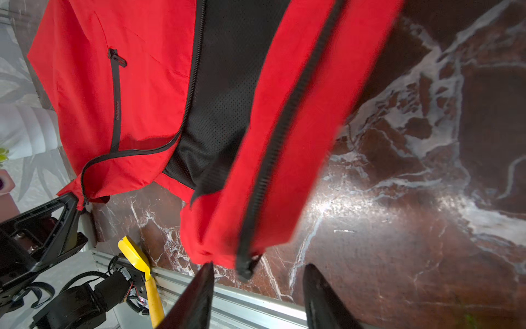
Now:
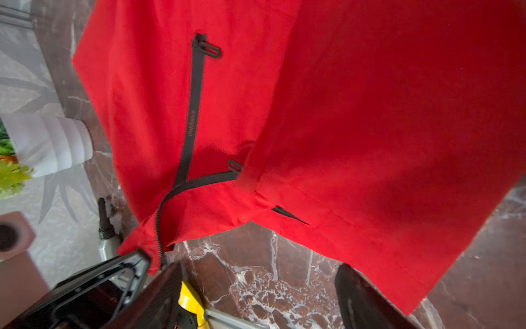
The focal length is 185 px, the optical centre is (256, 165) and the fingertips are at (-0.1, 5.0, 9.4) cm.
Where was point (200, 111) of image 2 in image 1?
[122, 103]
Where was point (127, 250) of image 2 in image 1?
[63, 193]
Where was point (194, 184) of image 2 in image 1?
[111, 157]
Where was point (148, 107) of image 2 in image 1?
[84, 97]
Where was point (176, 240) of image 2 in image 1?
[100, 191]
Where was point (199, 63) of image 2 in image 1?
[115, 69]
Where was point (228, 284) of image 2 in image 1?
[163, 243]
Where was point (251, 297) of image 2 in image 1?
[176, 252]
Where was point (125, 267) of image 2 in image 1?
[60, 202]
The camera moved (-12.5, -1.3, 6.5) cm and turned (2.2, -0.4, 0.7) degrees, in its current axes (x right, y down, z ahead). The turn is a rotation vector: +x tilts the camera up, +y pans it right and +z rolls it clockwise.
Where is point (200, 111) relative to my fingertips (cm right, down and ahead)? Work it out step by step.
In image 1: (122, 103)
Lens distortion: small
With the camera's turn undone = (122, 103) rotated by (-2.2, 0.4, -0.7) degrees = (125, 113)
Disparity in x = 125 - 200 = -75 px
Pixels from centre = 125 - 256 = -131 px
Depth = (focal length * move right - pixels from centre * move ahead) / disparity = (185 * (-12.5) - (-131) * 6.5) / (-75) = (-2312.5 - (-851.5)) / (-75) = -1461 / (-75) = 19.5 cm
Right of the camera ~ -5.9 cm
Down from the camera ~ -5.4 cm
From the fingertips = (right, down, depth) - fingertips = (-5.9, -5.4, 19.5) - (-0.1, 5.0, 9.4) = (-5.8, -10.4, 10.1) cm
Between the fingers? no
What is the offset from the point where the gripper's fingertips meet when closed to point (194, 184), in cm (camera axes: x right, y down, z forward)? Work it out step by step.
In image 1: (111, 157)
Lens distortion: small
With the camera's turn undone = (111, 157) rotated by (-2.2, 0.4, -0.7) degrees = (113, 166)
Disparity in x = 113 - 194 = -81 px
Pixels from centre = 113 - 256 = -143 px
Depth = (focal length * move right - pixels from centre * move ahead) / disparity = (185 * (-12.5) - (-143) * 6.5) / (-81) = (-2312.5 - (-929.5)) / (-81) = -1383 / (-81) = 17.1 cm
Right of the camera ~ -5.6 cm
Down from the camera ~ 1.6 cm
From the fingertips = (right, down, depth) - fingertips = (-5.6, 1.6, 17.1) - (-0.1, 5.0, 9.4) = (-5.5, -3.4, 7.7) cm
Between the fingers? no
